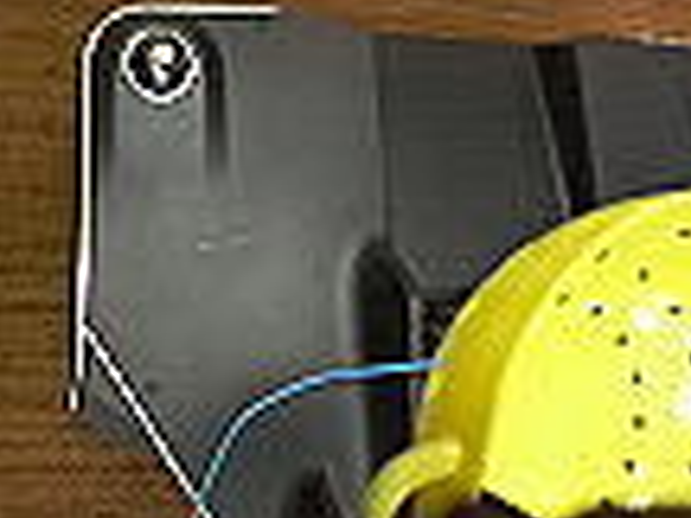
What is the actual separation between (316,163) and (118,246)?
16.5cm

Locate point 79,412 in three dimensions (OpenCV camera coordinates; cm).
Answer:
(-19.1, 11.1, 40.1)

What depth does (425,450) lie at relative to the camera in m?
0.13

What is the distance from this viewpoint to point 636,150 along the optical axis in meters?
0.55

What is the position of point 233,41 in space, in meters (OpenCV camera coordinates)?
(-0.089, -0.173, 0.449)

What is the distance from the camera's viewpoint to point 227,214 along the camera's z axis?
0.43 metres

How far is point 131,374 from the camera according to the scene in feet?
1.30

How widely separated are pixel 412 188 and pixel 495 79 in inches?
5.84

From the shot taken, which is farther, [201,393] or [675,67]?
[675,67]

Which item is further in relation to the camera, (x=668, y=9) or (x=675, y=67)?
(x=668, y=9)

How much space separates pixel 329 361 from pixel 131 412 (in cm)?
14.7

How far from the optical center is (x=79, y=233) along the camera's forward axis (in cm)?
40.0

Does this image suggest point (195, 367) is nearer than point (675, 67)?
Yes

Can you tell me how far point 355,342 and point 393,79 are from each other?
24.6 centimetres

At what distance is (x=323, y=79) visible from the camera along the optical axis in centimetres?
46.8

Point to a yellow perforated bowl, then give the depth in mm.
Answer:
[636, 374], 163 mm

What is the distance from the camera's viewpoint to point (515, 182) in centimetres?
54.7

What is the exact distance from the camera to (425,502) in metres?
0.14
